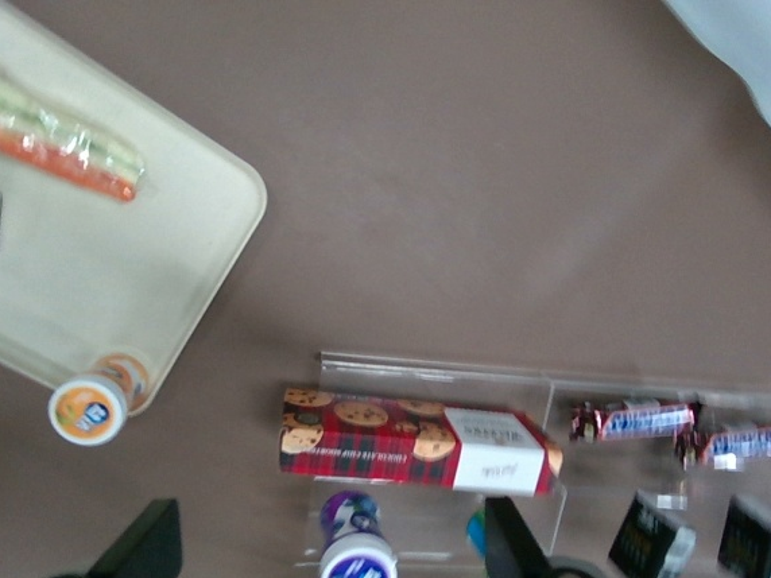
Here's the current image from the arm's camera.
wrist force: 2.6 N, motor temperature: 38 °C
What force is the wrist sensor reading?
2.6 N

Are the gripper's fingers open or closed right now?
The gripper is open, with its two dark fingers spread well apart.

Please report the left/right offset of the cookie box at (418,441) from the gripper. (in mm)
Right: 48 mm.

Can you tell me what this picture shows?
A robot gripper's view of a brownish surface with a pale tray holding a wrapped sandwich-like item and a small bottle at its edge, beside clear bins with a red plaid cookie box, wrapped snacks and other packaged items.

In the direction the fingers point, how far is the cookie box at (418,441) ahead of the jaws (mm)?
257 mm.

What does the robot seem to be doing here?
Putting food items onto a tray

